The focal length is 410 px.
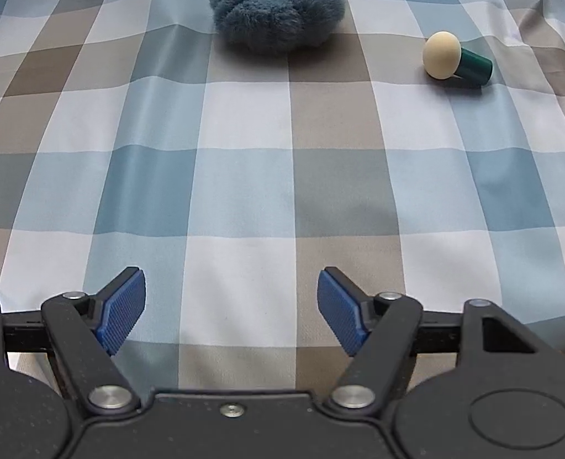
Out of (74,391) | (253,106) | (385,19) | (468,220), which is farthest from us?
(385,19)

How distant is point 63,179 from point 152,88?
0.09 m

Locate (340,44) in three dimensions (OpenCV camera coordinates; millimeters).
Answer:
(51, -151, 315)

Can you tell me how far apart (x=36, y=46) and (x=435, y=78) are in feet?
1.19

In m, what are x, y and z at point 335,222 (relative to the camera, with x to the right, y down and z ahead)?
(0.032, -0.004, 0.245)

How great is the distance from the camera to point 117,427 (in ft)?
0.17

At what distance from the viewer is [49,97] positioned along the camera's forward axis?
284 millimetres

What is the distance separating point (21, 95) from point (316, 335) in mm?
299

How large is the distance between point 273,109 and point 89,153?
0.437 feet

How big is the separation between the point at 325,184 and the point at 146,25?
0.21 meters

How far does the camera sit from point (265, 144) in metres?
0.27

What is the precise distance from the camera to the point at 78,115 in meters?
0.28

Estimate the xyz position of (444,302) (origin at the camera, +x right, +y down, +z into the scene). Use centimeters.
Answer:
(9.4, 4.4, 22.6)

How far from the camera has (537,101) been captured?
29.5 centimetres

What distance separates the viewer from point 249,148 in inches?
10.44

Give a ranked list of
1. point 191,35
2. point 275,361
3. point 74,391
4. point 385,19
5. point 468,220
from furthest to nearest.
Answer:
point 385,19 > point 191,35 > point 468,220 > point 275,361 > point 74,391

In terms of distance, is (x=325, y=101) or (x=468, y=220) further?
(x=325, y=101)

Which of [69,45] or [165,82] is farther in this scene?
[69,45]

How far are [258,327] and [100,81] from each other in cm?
22.7

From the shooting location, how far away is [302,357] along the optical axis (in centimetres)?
21.5

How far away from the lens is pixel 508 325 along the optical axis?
0.275 feet

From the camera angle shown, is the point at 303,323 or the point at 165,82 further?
the point at 165,82

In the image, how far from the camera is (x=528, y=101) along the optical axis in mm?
294
